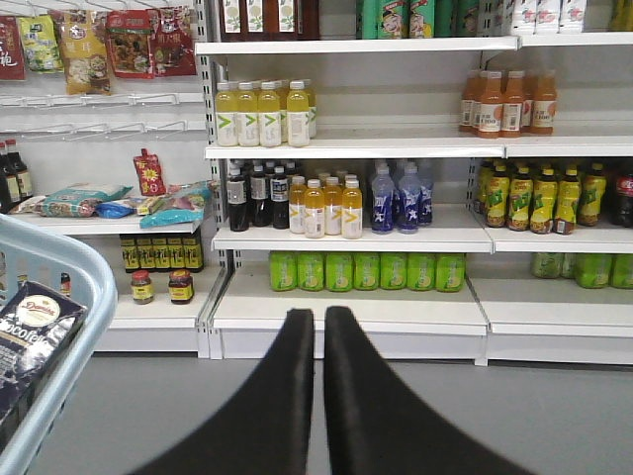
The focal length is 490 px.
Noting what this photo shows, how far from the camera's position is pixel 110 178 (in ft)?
6.181

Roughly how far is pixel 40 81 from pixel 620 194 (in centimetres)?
201.5

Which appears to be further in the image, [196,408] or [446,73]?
[446,73]

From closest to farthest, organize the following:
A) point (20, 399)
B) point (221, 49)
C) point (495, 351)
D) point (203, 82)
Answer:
1. point (20, 399)
2. point (221, 49)
3. point (495, 351)
4. point (203, 82)

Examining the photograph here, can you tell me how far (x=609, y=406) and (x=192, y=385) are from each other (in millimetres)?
1262

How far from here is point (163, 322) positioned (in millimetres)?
1637

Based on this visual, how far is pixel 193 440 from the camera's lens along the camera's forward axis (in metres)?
0.070

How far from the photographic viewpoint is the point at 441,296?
5.546 ft

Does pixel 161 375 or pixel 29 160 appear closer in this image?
pixel 161 375

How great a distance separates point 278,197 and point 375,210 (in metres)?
0.313

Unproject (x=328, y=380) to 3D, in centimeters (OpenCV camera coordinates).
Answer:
(0.3, 3.1, 9.7)

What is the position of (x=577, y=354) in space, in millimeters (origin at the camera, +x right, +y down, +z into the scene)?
(837, 424, 1568)

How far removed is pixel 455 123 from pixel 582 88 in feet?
1.368

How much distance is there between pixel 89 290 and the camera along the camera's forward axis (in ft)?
1.095

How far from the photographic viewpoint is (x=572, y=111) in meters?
1.654

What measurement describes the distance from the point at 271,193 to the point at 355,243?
1.049 feet

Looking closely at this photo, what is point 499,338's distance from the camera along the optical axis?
1568mm

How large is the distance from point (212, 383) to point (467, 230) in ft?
3.128

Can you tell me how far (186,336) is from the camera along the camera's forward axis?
5.418 ft

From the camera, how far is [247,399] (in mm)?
78

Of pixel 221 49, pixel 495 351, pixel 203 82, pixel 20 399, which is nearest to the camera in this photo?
pixel 20 399

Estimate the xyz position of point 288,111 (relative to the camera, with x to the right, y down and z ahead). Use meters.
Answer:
(-0.075, -0.320, 1.420)

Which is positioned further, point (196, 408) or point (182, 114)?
point (182, 114)
